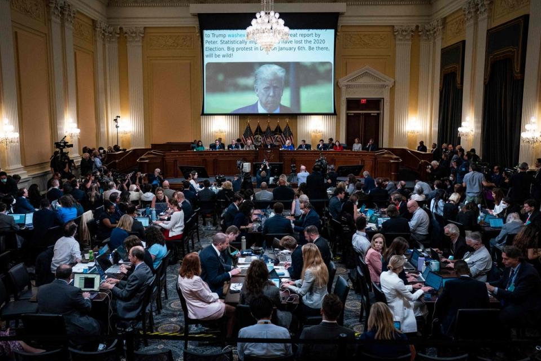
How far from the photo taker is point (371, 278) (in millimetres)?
6305

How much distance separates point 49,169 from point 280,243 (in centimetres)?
1143

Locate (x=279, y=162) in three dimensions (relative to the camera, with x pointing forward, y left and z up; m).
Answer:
(18.28, -0.33, 0.68)

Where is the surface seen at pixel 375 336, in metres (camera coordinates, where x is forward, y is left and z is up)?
(4.05, -0.88, -1.30)

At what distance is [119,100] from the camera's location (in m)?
21.1

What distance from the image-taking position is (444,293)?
5.22m

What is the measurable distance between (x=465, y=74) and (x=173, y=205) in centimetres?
1235

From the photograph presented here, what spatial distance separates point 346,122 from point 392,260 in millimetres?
16541

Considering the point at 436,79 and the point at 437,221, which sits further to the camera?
the point at 436,79

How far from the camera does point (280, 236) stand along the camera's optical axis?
313 inches

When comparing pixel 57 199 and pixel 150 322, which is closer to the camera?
pixel 150 322

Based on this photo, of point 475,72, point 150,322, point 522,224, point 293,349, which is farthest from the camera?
point 475,72

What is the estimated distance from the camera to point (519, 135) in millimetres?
13413

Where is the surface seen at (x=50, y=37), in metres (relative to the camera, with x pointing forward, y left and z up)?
(15.51, 7.03, 4.57)

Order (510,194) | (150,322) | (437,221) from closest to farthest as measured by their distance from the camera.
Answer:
(150,322) < (437,221) < (510,194)

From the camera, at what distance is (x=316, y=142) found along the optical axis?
21.5 m

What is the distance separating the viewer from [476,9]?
16.1 metres

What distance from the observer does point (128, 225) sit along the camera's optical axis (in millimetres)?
7454

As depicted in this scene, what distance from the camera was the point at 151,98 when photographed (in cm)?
2136

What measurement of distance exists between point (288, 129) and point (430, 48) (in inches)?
270

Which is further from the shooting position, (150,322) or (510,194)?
(510,194)

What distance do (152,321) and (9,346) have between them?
1898 millimetres

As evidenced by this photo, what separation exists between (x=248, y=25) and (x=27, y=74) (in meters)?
9.22
